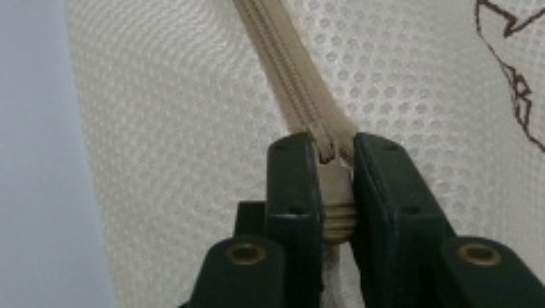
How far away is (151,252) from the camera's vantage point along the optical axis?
0.435 feet

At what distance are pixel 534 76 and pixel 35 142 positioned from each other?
17.0 cm

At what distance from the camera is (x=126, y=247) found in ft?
0.464

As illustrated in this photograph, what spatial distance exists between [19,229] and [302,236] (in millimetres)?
124

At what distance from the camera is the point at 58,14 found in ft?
0.603

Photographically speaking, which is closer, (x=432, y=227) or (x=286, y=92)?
(x=432, y=227)

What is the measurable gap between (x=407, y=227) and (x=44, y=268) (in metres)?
0.128

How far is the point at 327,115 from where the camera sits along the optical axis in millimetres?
101

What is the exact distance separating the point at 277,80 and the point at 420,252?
4.9 centimetres

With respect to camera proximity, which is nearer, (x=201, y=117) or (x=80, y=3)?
(x=201, y=117)

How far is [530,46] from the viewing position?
164 mm

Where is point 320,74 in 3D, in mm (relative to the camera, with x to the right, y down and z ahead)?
(10, -17, 105)

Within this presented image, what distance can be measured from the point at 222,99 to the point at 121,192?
0.047m

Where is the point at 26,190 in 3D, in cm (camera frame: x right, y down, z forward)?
(-8.1, 1.2, 16.6)

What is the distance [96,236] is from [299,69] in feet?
0.314

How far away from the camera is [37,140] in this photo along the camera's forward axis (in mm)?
171

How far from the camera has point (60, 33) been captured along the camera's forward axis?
0.597 ft

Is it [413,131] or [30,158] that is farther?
[30,158]

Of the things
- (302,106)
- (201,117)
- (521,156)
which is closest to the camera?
(302,106)

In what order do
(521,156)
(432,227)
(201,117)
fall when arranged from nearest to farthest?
(432,227) → (201,117) → (521,156)

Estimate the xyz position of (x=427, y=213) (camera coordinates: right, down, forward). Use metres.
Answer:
(0.023, 0.009, 0.073)

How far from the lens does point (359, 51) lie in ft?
0.368

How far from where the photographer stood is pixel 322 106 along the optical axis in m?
0.102
